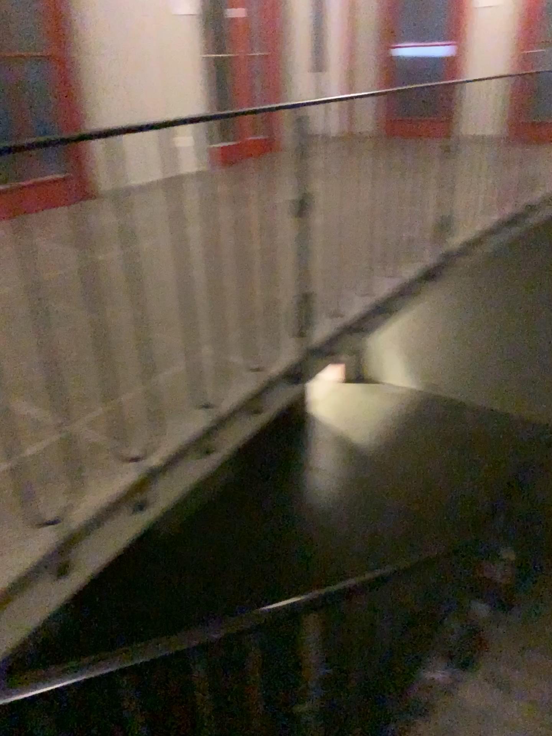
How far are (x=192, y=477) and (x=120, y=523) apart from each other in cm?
23

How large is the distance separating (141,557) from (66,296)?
1.80 metres

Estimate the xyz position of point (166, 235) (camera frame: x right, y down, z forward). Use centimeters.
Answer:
(-72, -83, 407)

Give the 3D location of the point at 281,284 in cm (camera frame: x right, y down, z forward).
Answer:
(4, -39, 314)

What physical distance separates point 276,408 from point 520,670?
2.27m

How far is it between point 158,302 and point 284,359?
866 millimetres

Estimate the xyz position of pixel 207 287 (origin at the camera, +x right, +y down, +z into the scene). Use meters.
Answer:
(-0.35, -0.37, 3.11)

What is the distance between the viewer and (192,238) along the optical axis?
3.98 meters

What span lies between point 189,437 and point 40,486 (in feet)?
1.48

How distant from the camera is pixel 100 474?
1.80 metres

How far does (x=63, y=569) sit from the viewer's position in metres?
1.60

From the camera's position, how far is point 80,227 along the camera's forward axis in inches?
176

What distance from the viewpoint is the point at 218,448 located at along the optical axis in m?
1.83

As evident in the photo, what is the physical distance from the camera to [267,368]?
7.64 feet

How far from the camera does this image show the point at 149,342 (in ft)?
8.30

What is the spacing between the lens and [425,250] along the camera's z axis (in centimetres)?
368

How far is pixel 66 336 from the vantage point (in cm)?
262
